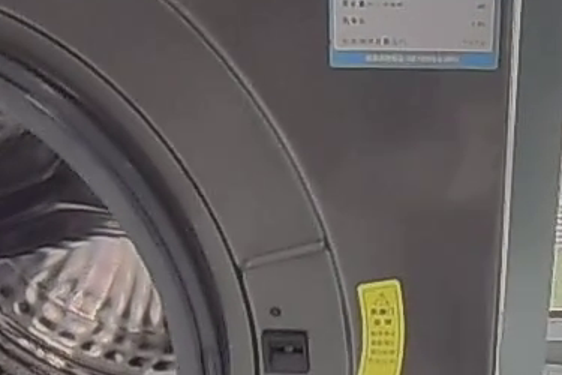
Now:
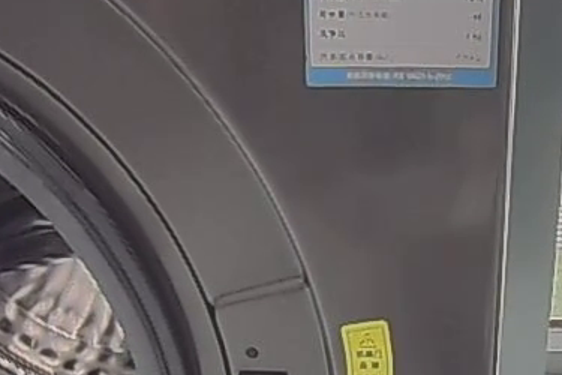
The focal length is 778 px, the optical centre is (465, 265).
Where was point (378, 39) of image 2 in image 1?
[393, 26]
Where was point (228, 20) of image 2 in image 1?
[261, 8]
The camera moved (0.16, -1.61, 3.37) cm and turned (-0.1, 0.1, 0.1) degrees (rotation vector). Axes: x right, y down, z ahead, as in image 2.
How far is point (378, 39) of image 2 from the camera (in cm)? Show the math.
Match in image 1: (393, 26)
Lens distortion: too large to triangulate
Depth by eye ~ 26.1 cm
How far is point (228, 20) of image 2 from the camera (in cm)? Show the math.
Match in image 1: (261, 8)
Lens distortion: too large to triangulate
Depth by eye ~ 25.7 cm
